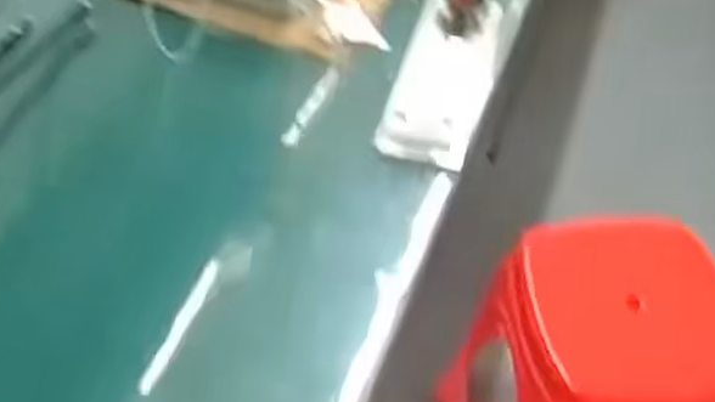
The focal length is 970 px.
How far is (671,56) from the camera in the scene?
8.509 ft

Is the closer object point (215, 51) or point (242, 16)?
point (242, 16)

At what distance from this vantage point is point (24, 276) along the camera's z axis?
42.89 inches

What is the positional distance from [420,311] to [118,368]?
0.531 metres

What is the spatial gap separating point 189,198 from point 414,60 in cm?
39.0

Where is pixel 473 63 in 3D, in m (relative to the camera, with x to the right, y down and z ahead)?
(0.122, -0.144, 1.007)

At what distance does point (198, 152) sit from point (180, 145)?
0.186ft

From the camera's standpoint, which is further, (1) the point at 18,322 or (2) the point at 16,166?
(1) the point at 18,322

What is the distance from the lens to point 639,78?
2657 millimetres

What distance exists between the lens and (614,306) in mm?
1263

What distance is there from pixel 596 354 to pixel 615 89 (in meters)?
1.580

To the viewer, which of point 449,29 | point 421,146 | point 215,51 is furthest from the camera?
point 215,51

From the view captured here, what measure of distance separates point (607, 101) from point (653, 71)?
15.5cm

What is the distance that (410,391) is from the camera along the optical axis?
5.130 feet

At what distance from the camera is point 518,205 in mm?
1954

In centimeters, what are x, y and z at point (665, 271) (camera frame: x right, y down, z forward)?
(40.0, 9.1, 124.4)

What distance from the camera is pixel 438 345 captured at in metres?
1.576

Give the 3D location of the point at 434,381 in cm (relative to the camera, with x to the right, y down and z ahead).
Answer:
(12.5, 29.1, 157.1)

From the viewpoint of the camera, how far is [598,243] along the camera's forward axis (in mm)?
1268

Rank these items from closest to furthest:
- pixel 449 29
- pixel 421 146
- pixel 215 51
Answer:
pixel 421 146 < pixel 449 29 < pixel 215 51

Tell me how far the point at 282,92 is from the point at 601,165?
166.5 cm

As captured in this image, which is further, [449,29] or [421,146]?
[449,29]

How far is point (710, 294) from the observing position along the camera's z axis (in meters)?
1.224
